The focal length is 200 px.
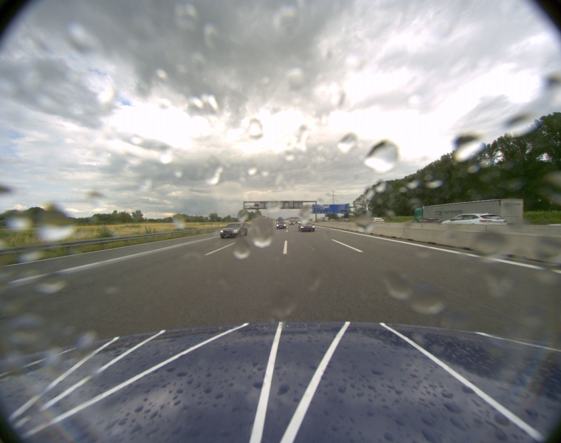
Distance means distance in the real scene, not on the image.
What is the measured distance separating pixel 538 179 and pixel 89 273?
11454 centimetres

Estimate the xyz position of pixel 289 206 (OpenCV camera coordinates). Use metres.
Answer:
(2.71, -6.26, 72.50)

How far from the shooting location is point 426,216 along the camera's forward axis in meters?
37.1

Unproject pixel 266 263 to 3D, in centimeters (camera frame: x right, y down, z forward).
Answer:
(-57, 155, 770)

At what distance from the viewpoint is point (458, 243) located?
9.45m

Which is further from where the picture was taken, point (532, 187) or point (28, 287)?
point (532, 187)

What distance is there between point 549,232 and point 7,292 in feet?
67.5

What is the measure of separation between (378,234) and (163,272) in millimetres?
16794

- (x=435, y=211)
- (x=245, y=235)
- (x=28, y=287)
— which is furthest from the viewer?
(x=435, y=211)

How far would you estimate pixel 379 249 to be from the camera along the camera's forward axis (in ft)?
33.0

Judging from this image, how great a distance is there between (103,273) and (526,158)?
112159mm

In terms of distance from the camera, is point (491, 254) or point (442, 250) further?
point (442, 250)

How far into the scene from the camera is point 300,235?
64.8 ft

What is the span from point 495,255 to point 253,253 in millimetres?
10024

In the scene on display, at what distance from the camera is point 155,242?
18751 millimetres

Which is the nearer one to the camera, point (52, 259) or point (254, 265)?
point (254, 265)

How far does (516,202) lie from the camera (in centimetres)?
2303

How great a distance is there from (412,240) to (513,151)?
103 metres

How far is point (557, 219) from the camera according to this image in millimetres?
34243

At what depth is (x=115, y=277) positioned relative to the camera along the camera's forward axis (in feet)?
20.8

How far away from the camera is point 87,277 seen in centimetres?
640

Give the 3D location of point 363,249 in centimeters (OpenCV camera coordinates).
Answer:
(436, 136, 1048)

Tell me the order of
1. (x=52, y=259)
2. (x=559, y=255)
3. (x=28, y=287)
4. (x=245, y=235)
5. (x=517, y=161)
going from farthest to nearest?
(x=517, y=161)
(x=245, y=235)
(x=52, y=259)
(x=559, y=255)
(x=28, y=287)
